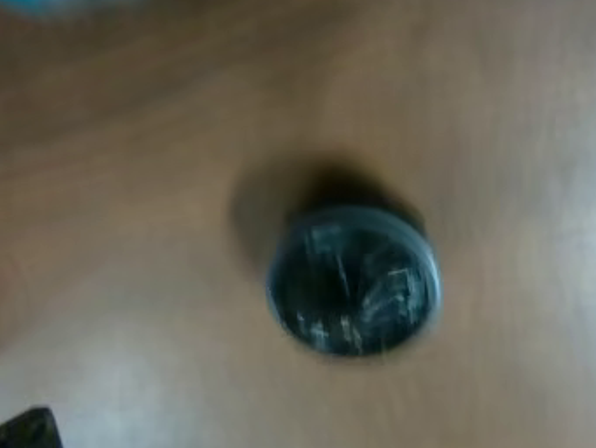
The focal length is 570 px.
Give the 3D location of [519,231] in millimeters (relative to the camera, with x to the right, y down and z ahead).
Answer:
(69, 2, 173)

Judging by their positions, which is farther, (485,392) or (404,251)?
(485,392)

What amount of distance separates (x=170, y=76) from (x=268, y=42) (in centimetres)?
3.1

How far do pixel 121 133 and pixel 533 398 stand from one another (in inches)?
6.64

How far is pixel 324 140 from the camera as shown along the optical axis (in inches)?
6.69

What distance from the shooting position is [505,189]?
0.550 feet

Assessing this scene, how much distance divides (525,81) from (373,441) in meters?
0.15

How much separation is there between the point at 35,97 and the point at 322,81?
0.09 metres

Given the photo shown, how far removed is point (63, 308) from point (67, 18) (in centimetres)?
10.4

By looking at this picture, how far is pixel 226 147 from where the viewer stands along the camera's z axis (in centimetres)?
17.6

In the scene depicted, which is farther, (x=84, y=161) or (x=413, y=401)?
(x=413, y=401)

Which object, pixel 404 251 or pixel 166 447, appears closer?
pixel 404 251

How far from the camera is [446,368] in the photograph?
0.20 meters

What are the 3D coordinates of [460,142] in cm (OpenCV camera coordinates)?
(4.8, -2.4, 16.4)

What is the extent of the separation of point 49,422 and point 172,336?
0.12 metres

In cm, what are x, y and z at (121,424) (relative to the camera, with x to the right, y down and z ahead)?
(-7.3, 8.3, 23.7)

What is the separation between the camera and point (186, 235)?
0.19m

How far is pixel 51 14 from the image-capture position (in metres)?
0.17

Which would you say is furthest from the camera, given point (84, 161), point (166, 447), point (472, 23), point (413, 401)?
point (166, 447)

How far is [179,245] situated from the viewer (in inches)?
7.64

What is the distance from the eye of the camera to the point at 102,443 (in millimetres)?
244

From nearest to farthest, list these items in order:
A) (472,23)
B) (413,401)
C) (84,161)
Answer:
(472,23), (84,161), (413,401)

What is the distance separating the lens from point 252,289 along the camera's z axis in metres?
0.20
